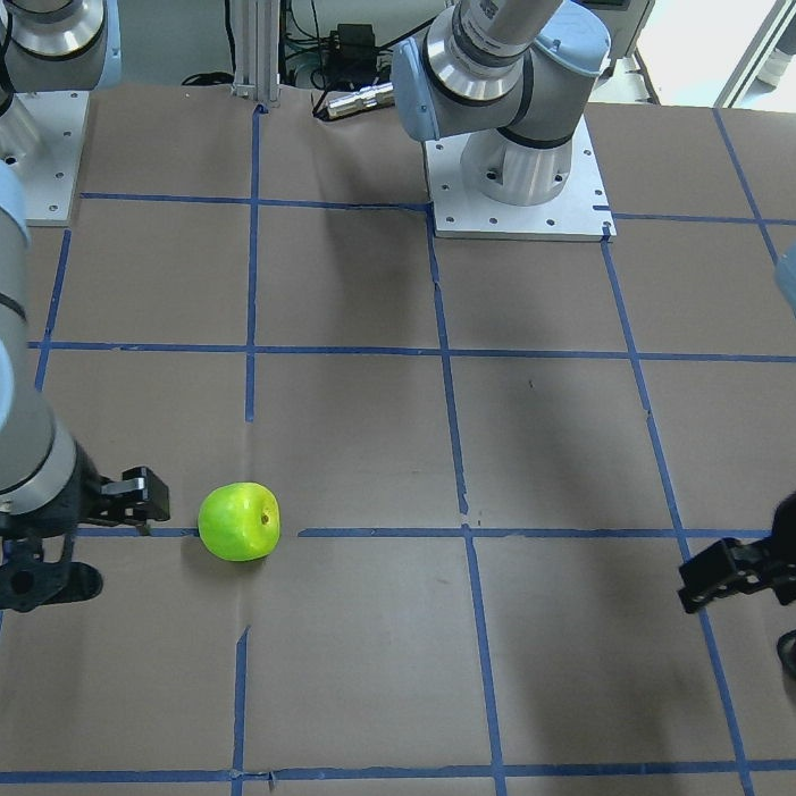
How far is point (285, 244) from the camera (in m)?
1.054
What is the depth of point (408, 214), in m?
1.090
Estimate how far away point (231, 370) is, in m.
0.953
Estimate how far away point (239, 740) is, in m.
0.747
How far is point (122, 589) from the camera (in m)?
0.812
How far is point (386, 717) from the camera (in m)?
0.768
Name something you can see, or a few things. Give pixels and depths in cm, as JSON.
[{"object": "aluminium frame post", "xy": [257, 76], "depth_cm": 116.0}]
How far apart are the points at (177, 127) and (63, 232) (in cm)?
24.9
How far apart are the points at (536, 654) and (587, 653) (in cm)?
5.3
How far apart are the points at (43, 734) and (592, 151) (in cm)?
104.3
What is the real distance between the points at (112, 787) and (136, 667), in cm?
10.8
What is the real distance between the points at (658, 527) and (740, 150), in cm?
66.6
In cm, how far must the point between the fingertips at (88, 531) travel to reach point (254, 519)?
17.5
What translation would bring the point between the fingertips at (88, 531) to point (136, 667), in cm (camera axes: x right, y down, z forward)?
2.0, 14.7, 9.9
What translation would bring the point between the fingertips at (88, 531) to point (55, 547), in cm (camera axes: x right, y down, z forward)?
-7.9, 4.0, 15.8
